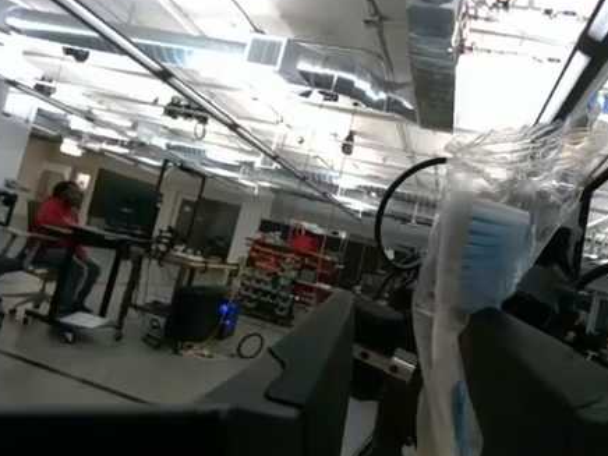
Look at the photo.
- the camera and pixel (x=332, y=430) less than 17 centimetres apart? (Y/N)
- Y.
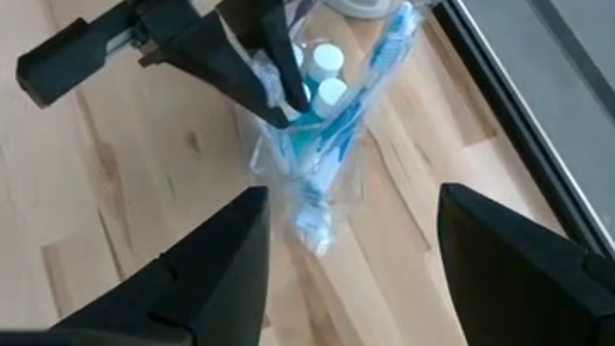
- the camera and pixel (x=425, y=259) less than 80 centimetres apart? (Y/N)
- Y.
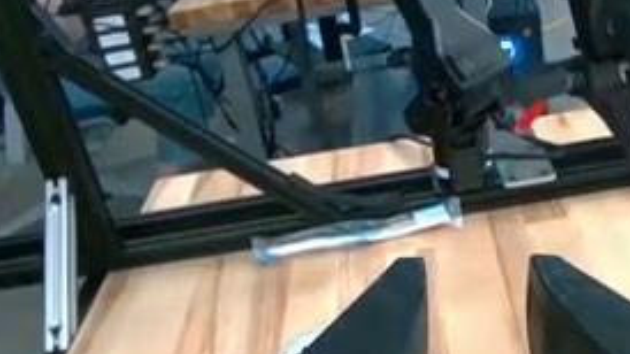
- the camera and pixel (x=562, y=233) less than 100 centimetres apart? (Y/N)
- Y.
